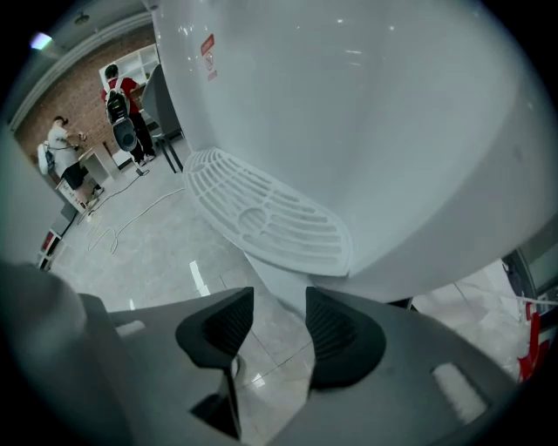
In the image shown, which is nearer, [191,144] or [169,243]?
[191,144]

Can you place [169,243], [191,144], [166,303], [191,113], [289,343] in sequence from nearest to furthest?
[191,113]
[191,144]
[289,343]
[166,303]
[169,243]

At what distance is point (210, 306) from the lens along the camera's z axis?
0.204 ft

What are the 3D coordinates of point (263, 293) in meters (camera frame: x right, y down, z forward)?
(-0.054, 0.267, 0.461)

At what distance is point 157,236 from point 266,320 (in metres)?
0.77

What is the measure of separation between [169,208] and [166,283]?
0.54 m

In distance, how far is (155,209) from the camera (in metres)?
0.77

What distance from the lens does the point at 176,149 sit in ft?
4.96

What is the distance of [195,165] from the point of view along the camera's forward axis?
0.15 meters

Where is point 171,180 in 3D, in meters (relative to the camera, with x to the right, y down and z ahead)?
(-0.979, -0.394, 0.980)

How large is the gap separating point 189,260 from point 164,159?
1713 mm

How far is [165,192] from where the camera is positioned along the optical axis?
34.60 inches

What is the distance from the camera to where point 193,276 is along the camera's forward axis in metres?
0.50

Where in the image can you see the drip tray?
(270, 214)

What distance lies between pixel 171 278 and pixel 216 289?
253 mm

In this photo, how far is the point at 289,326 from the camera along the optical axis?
0.39m

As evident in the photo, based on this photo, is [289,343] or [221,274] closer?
[289,343]

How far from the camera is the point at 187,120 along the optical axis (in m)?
0.13
